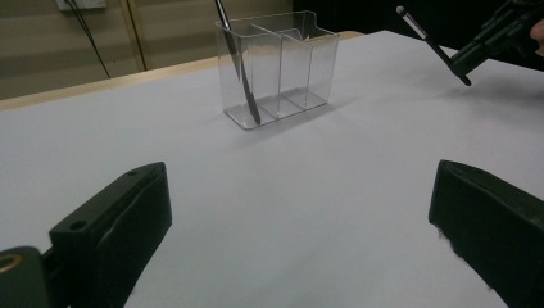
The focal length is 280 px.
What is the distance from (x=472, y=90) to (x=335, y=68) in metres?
0.20

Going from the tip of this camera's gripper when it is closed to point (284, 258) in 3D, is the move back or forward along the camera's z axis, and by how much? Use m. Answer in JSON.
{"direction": "forward", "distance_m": 0.074}

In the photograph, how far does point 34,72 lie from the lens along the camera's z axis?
44.54 inches

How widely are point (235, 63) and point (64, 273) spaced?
24.3 centimetres

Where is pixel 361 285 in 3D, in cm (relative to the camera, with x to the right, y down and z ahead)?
(5.6, 8.3, 17.4)

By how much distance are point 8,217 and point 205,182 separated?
0.15 metres

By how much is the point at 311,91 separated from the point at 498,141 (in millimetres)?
213

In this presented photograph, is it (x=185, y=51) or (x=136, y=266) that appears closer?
(x=136, y=266)

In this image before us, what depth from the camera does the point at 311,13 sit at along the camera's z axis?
33.5 cm

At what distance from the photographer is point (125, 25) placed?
126.6cm

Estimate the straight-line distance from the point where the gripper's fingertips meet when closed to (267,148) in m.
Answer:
0.17

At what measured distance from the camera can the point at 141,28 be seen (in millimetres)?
1325

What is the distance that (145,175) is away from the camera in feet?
0.25

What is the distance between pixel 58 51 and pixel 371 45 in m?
1.26

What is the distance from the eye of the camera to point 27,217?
209 millimetres

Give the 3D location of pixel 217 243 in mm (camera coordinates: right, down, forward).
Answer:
(-39, 63, 196)

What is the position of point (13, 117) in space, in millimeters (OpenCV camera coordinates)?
(-299, -42, 319)

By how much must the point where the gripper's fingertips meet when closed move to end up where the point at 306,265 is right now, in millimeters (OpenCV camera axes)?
(13, 66, 70)

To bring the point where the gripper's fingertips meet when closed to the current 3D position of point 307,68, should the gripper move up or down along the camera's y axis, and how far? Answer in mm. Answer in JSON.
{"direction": "up", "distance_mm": 102}

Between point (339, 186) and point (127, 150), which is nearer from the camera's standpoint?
point (339, 186)

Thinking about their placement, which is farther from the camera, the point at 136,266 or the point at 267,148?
the point at 267,148

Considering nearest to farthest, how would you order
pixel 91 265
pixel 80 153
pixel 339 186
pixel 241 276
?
pixel 91 265
pixel 241 276
pixel 339 186
pixel 80 153

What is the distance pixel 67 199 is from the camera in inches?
8.80

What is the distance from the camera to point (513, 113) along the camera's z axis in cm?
35.3

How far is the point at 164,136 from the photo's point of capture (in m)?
0.30

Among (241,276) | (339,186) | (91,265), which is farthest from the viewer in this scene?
(339,186)

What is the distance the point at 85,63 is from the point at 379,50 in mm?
1267
